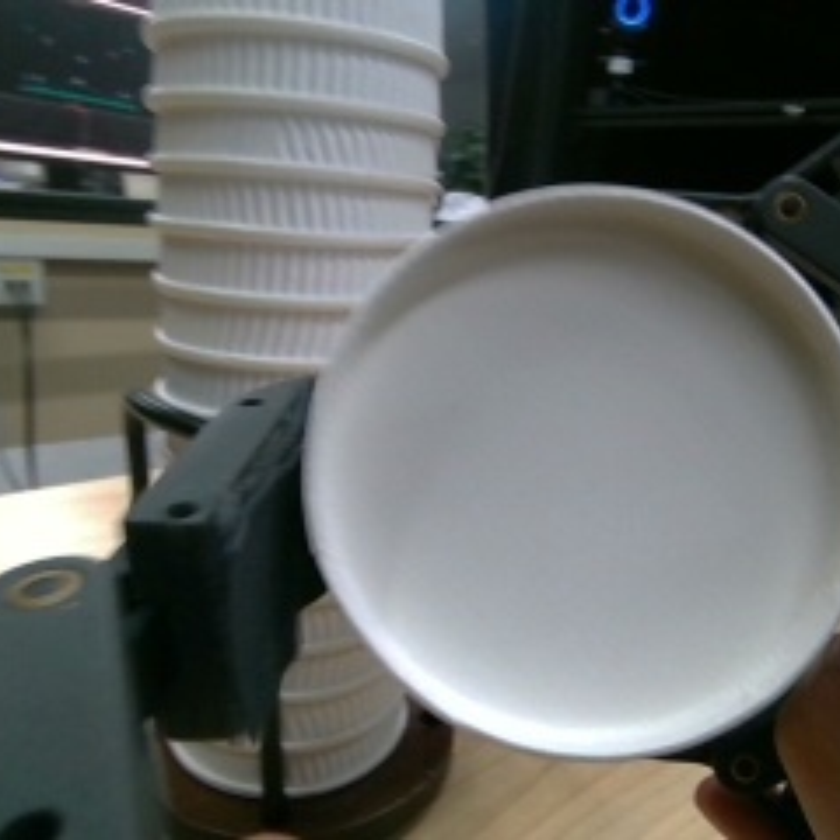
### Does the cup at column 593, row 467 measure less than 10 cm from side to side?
Yes

